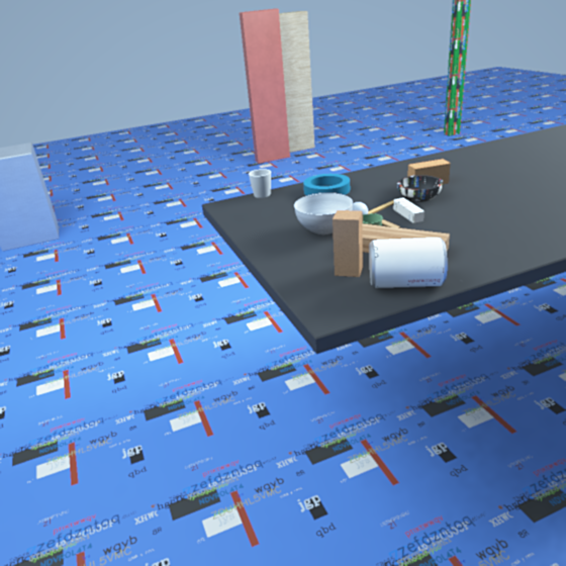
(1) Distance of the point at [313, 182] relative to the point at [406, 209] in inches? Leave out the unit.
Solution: 11.2
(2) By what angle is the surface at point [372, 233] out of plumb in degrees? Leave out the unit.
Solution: 88
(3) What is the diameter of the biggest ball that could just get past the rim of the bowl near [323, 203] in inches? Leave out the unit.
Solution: 4.3
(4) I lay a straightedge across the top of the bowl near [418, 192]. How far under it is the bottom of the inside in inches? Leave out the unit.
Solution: 1.2
